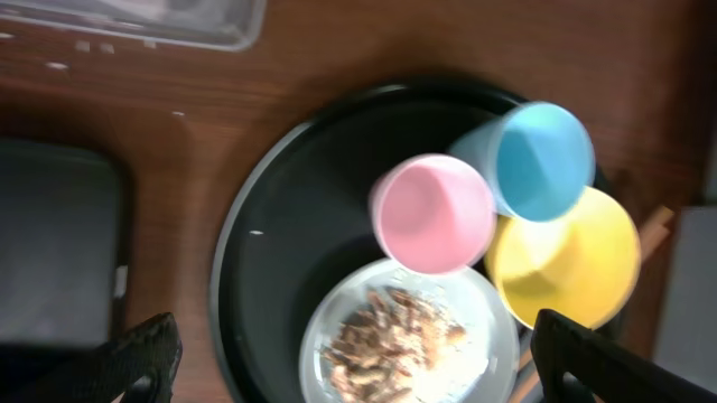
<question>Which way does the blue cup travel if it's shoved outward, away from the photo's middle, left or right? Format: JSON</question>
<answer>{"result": "right"}</answer>
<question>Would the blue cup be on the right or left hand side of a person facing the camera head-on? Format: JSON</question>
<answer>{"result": "left"}</answer>
